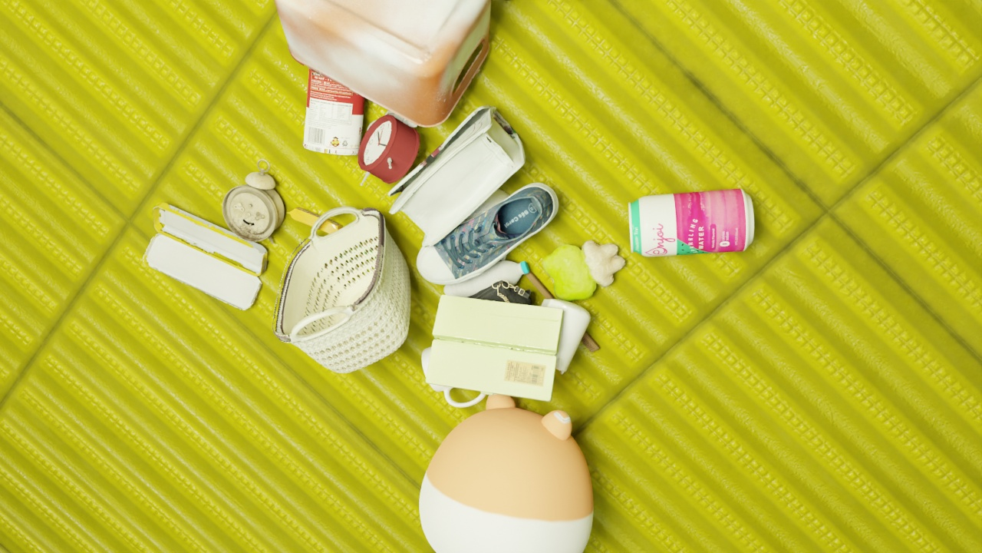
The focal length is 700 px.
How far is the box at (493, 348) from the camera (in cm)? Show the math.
Opposite edges: (431, 342), (556, 358)
True size ≈ 18.2 cm
Size in the image = √((556 - 431)² + (358 - 342)²) = 126 px
Depth = focal length · true size / size in the image = 700 · 18.2 / 126 = 101.1 cm
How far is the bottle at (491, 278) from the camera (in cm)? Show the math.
Opposite edges: (444, 293), (528, 266)
True size ≈ 13.9 cm
Size in the image = √((528 - 444)² + (293 - 266)²) = 88 px
Depth = focal length · true size / size in the image = 700 · 13.9 / 88 = 110.6 cm
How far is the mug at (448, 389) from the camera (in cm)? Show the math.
Opposite edges: (421, 352), (480, 402)
True size ≈ 12.3 cm
Size in the image = √((480 - 421)² + (402 - 352)²) = 77 px
Depth = focal length · true size / size in the image = 700 · 12.3 / 77 = 111.8 cm
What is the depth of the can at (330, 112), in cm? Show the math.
Opposite edges: (330, 78), (330, 154)
True size ≈ 11.4 cm
Size in the image = 154 - 78 = 76 px
Depth = focal length · true size / size in the image = 700 · 11.4 / 76 = 105.0 cm
